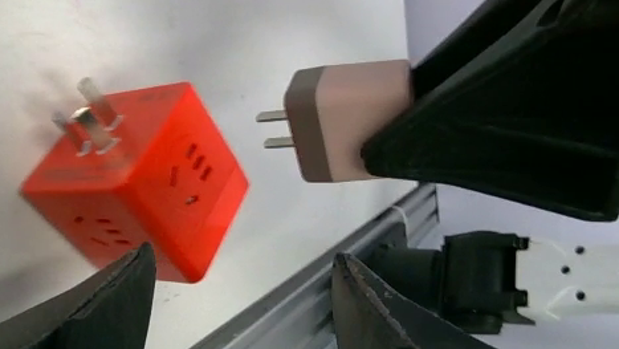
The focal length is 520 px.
Query: Give the depth of the plug @ (139, 169) relative to the camera. Measure in mm.
Result: That's 180 mm.
Query: Across, is the plug @ (139, 169) bigger than 100 mm?
Result: no
